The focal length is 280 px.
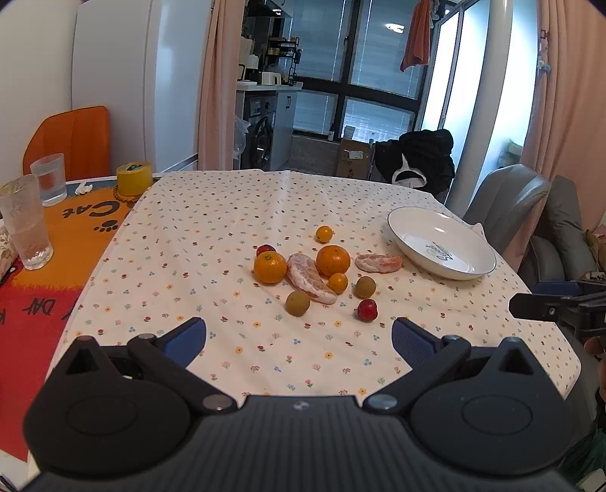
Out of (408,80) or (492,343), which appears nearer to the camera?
(492,343)

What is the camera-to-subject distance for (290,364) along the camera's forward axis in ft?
0.816

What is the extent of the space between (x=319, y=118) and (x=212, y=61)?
195.1 centimetres

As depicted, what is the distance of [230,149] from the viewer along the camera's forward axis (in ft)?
4.513

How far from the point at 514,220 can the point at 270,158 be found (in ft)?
6.301

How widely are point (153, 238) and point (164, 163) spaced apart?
778 millimetres

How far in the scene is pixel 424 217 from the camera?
0.506 m

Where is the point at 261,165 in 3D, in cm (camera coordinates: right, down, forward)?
(-30.7, -68.6, 213.2)

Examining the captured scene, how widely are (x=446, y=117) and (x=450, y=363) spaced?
86.66 inches

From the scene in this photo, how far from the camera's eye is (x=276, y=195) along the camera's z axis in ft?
1.779

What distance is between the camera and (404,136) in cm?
132.8

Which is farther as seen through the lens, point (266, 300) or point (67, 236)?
point (67, 236)

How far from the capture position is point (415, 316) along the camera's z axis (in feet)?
1.051

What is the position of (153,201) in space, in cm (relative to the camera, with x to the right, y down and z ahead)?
(-25.5, -8.9, 43.5)

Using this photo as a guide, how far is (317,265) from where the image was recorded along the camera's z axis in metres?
0.357

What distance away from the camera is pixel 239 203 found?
1.650 feet

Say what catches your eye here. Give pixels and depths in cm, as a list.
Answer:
- orange mat (81, 220): 39.5 cm

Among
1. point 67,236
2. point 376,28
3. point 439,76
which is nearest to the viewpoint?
point 67,236
